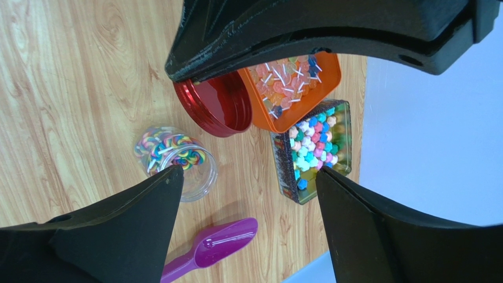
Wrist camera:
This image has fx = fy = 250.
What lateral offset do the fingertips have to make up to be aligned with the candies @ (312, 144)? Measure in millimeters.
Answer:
Right: 136 millimeters.
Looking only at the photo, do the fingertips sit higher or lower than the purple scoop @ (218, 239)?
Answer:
Higher.
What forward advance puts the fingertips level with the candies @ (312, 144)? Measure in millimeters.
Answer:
Approximately 251 millimeters.
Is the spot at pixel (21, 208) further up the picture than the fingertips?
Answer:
No.
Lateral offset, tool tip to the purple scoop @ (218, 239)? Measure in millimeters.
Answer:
Left: 50 millimeters.
